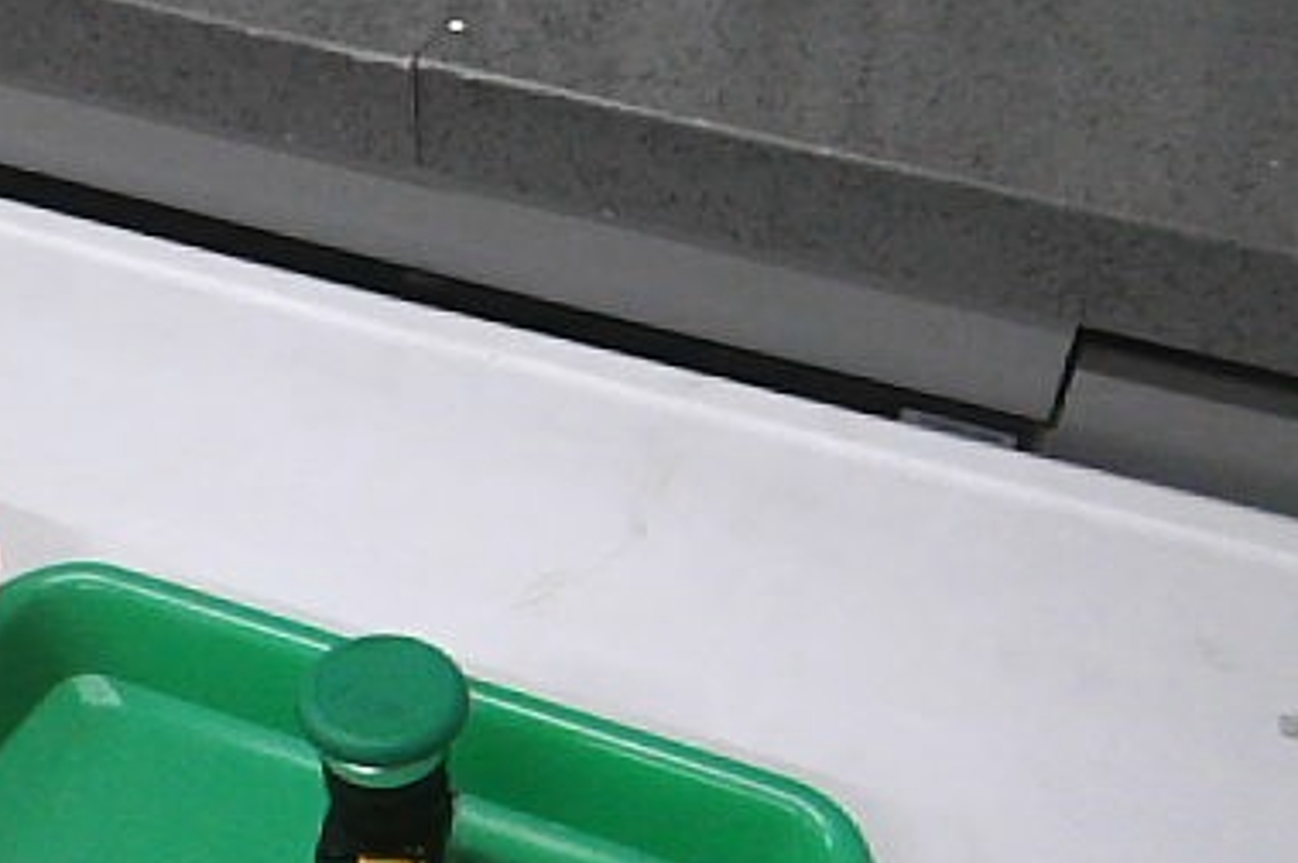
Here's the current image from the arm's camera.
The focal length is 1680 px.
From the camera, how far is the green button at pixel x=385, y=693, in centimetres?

37.5 cm

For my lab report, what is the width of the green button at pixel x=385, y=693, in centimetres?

3.6 cm

